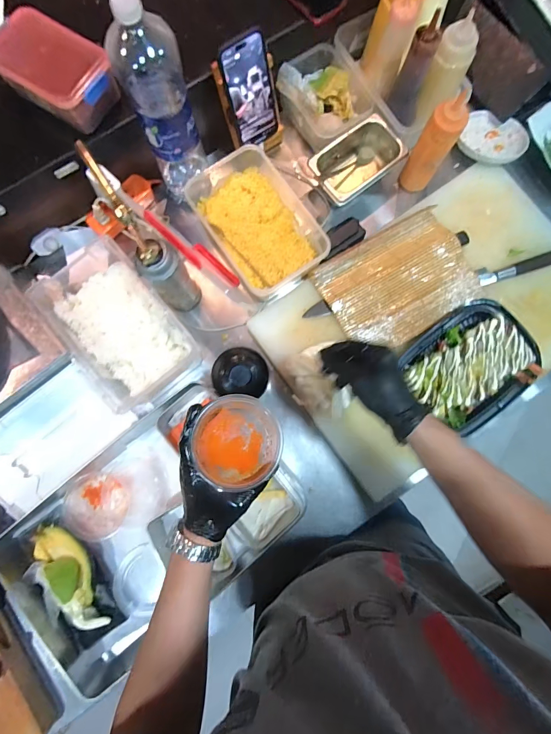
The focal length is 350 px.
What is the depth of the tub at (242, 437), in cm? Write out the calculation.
Edges: (236, 395), (236, 492)
Physical size parallel to the image plane ≈ 12.0 cm
Apparent size = 492 - 395 = 97 px
Depth = focal length · physical size / apparent size = 350 · 12.0 / 97 = 43.3 cm
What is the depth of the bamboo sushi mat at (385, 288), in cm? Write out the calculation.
Edges: (336, 321), (462, 247)
Physical size parallel to the image plane ≈ 27.1 cm
Apparent size = √((462 - 336)² + (321 - 247)²) = 146 px
Depth = focal length · physical size / apparent size = 350 · 27.1 / 146 = 65.0 cm
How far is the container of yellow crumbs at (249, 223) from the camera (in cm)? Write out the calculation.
Edges: (213, 164), (299, 280)
Physical size parallel to the image plane ≈ 27.1 cm
Apparent size = √((299 - 213)² + (280 - 164)²) = 144 px
Depth = focal length · physical size / apparent size = 350 · 27.1 / 144 = 65.9 cm
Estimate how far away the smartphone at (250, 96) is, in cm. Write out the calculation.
Edges: (235, 38), (267, 150)
Physical size parallel to the image plane ≈ 19.7 cm
Apparent size = √((267 - 235)² + (150 - 38)²) = 116 px
Depth = focal length · physical size / apparent size = 350 · 19.7 / 116 = 59.4 cm
